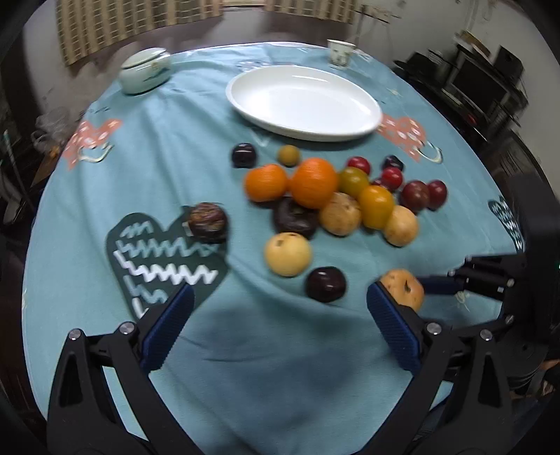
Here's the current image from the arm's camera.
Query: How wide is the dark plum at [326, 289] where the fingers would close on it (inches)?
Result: 1.4 inches.
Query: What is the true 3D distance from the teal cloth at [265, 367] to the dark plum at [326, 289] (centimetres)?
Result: 8.1 centimetres.
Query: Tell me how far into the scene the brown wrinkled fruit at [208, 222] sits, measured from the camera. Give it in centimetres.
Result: 18.4 centimetres.
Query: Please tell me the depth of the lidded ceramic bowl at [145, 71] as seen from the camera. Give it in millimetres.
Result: 302 millimetres.
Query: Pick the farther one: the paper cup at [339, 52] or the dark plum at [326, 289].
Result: The paper cup.
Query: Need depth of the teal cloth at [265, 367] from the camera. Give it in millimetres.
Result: 143 millimetres.
